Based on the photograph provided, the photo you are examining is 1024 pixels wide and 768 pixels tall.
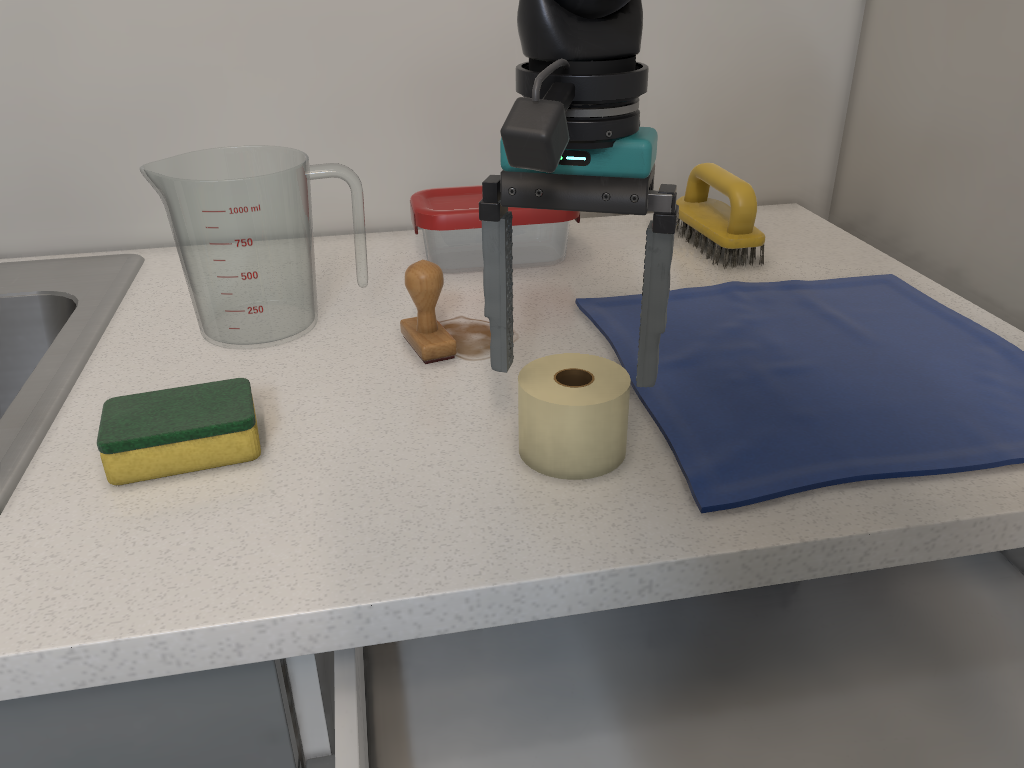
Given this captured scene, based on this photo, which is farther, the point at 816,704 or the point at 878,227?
the point at 878,227

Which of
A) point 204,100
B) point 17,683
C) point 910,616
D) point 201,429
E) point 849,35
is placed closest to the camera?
point 17,683

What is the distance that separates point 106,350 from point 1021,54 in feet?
2.772

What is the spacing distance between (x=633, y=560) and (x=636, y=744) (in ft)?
0.469

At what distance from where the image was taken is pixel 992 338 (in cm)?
69.0

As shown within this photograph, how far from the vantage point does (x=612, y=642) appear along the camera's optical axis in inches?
23.46

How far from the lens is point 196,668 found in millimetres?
429

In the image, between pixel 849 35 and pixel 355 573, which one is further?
pixel 849 35

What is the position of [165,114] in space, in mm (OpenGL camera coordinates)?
(-364, 283, -874)

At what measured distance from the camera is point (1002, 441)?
554 millimetres

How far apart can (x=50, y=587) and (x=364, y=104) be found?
0.626 meters

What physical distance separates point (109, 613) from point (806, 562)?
380mm

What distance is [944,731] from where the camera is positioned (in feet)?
1.728

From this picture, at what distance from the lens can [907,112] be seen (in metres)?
0.908

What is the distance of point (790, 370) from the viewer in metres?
0.646

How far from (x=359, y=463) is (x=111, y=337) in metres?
0.319

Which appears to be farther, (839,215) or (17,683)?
(839,215)

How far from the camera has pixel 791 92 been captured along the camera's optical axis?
993 millimetres

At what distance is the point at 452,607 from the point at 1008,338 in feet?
1.782

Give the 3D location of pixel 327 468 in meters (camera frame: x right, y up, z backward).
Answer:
(-0.120, -0.055, -0.542)

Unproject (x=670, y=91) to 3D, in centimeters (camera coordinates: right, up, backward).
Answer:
(18.4, 33.9, -96.5)

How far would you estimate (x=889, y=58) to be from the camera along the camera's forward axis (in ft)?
3.046

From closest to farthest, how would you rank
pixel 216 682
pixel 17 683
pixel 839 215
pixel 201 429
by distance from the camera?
pixel 17 683
pixel 216 682
pixel 201 429
pixel 839 215
